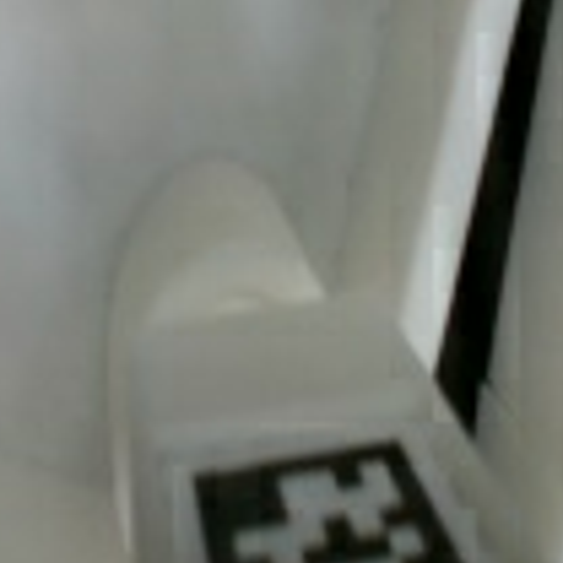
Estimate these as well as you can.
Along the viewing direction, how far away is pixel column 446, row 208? The camera is 4.8 inches from pixel column 446, row 208.
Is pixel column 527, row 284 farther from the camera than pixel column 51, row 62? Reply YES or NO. YES
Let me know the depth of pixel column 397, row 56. The camera is 5.3 inches from pixel column 397, row 56.
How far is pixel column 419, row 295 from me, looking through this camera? Close to 4.9 inches.
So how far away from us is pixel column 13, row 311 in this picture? Maybe 5.2 inches.
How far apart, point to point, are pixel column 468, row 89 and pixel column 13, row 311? 2.8 inches or so.
